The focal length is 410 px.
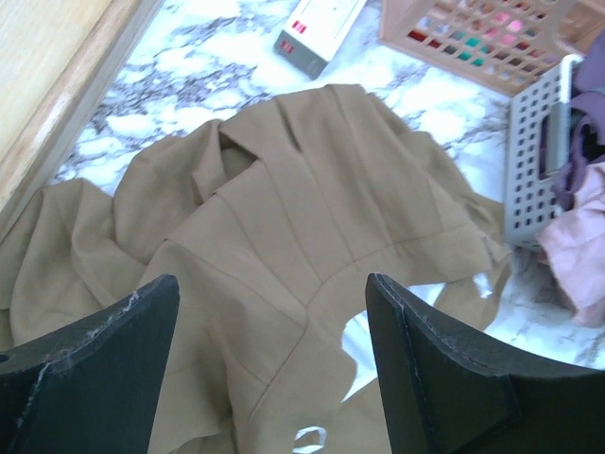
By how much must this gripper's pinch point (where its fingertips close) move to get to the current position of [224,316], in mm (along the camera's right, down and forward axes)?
(-37, 34, 100)

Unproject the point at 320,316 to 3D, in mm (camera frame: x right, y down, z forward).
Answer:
(13, 65, 299)

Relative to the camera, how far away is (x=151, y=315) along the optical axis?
117 millimetres

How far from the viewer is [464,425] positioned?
69 millimetres

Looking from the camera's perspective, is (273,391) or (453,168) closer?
(273,391)

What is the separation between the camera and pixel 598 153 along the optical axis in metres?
0.446

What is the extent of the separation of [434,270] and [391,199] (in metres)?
0.068

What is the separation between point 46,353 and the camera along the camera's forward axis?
7.6 centimetres

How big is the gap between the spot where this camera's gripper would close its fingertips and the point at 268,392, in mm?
119

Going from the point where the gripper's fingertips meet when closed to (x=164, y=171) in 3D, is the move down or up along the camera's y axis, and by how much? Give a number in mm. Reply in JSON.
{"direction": "up", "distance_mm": 64}

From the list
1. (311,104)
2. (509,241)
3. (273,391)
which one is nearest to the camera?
(273,391)

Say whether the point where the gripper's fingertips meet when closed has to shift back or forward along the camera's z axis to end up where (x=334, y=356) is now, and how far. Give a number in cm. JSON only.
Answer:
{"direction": "forward", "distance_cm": 10.5}

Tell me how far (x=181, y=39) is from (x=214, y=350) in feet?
0.959

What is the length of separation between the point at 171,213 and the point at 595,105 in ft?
1.435

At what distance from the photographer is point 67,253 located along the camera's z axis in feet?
0.921

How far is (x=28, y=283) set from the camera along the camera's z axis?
0.267m

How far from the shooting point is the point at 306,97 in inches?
14.05

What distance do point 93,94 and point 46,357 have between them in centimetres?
30.6

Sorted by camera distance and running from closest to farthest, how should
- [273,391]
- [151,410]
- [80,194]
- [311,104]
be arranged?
[151,410], [273,391], [80,194], [311,104]

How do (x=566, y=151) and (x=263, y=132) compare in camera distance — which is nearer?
(x=263, y=132)

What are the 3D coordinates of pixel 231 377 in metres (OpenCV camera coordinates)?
(-0.045, 0.094, 0.251)

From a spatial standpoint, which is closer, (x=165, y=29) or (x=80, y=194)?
(x=80, y=194)

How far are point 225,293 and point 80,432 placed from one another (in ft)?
0.558

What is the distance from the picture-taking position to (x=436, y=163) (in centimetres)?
41.4

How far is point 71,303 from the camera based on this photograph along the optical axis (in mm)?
264

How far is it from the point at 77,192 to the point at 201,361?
0.160 meters

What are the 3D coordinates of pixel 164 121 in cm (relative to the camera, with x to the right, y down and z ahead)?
(-12.4, -9.4, 36.3)
